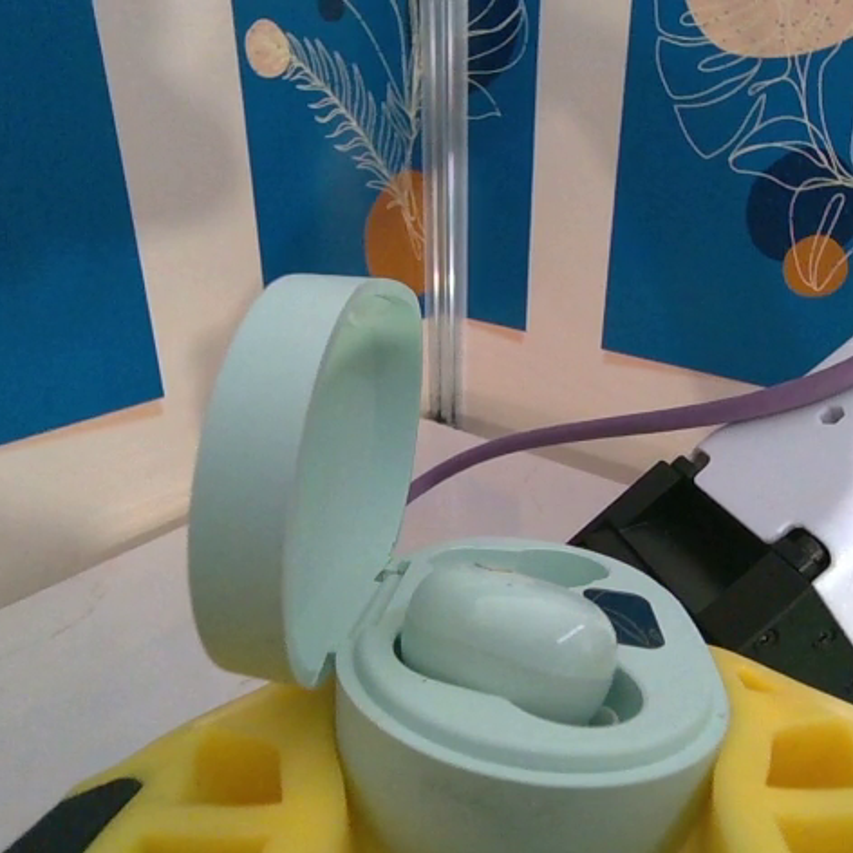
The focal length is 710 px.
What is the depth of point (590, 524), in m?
0.205
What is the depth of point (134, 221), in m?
0.611
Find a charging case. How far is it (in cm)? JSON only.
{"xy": [461, 778], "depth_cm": 5.4}
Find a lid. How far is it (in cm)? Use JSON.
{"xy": [273, 483], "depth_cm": 5.4}
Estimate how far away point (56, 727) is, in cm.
47.0
